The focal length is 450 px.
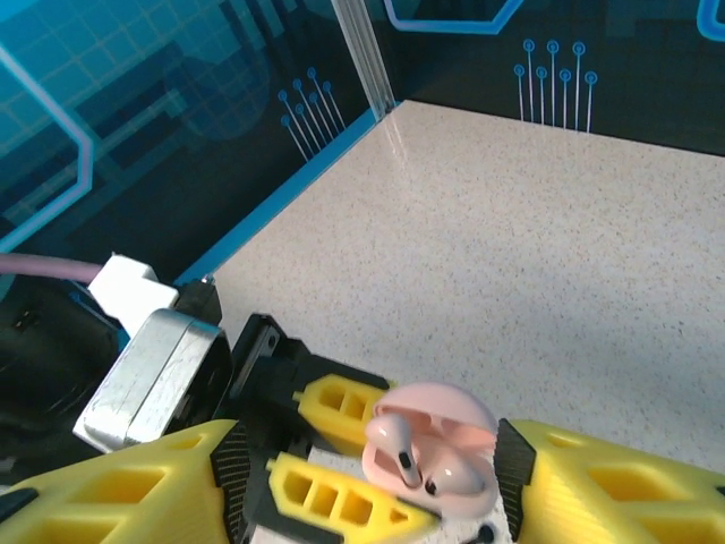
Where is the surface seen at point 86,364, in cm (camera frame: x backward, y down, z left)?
(-19.5, 3.9, 12.3)

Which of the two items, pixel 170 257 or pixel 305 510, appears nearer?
pixel 305 510

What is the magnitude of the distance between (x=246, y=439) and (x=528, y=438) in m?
0.057

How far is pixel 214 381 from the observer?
0.147 m

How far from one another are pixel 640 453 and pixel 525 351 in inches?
16.96

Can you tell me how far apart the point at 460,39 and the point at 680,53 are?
31.6 centimetres

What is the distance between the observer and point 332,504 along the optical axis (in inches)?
6.46

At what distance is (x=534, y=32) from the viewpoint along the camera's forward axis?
24.20 inches

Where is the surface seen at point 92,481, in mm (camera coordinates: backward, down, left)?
(-66, 31, 41)

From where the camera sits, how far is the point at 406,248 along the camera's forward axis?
2.087 feet

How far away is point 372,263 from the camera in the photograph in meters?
0.638

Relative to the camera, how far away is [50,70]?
0.569 metres

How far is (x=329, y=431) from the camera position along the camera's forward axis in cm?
18.2

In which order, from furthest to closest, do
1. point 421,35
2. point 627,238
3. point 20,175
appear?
1. point 421,35
2. point 20,175
3. point 627,238

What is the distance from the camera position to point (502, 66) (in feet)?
2.261

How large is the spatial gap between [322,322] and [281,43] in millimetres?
498

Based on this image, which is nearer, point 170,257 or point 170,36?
point 170,36

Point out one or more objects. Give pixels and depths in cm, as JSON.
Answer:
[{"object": "case", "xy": [453, 408], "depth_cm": 15.1}]
